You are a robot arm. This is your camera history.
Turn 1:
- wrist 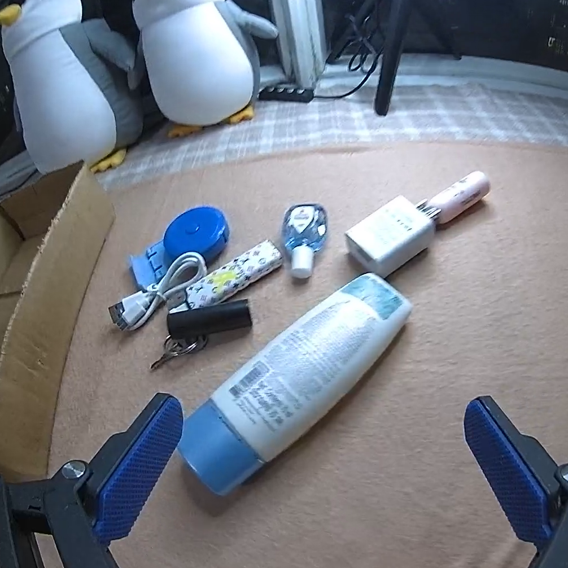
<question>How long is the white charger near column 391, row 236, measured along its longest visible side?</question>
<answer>5.5 cm.</answer>
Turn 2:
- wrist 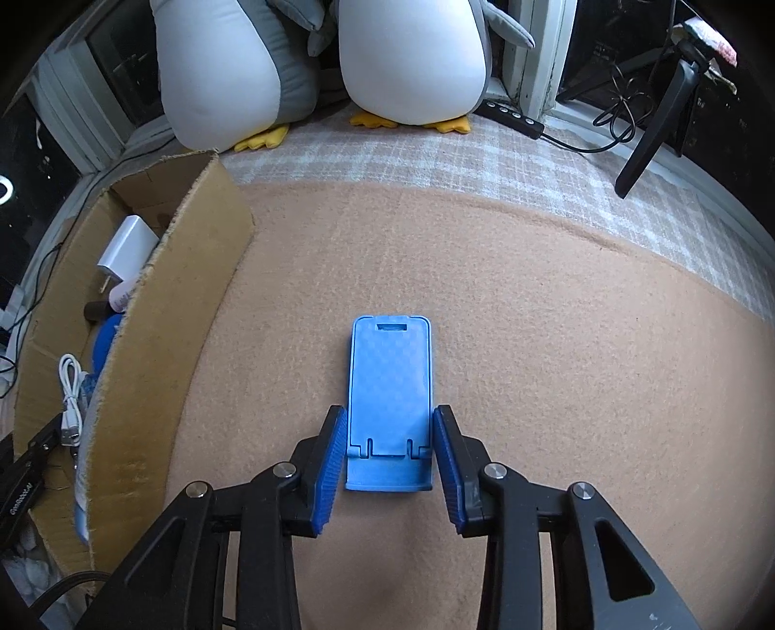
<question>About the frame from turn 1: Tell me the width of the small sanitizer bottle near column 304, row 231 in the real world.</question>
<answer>3.0 cm.</answer>
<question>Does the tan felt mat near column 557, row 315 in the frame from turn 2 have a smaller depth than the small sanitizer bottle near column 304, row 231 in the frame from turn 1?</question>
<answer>Yes.</answer>
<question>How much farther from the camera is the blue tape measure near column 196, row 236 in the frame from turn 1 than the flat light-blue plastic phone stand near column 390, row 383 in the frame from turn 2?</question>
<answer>11.4 cm.</answer>
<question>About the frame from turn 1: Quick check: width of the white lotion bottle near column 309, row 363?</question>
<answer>4.6 cm.</answer>
